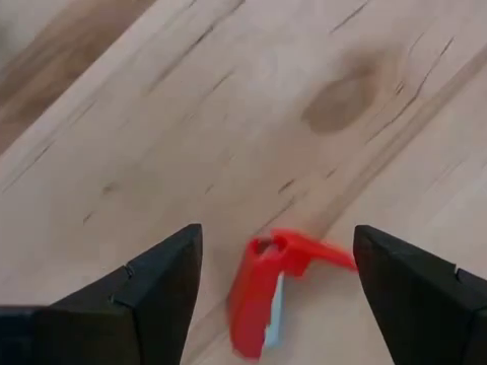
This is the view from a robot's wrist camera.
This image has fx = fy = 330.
**Question:** Before approaching the red stapler located at (271,289), how far must I move horizontally and vertically to be lined up?
**Answer:** left 0.1 inches, then down 0.6 inches

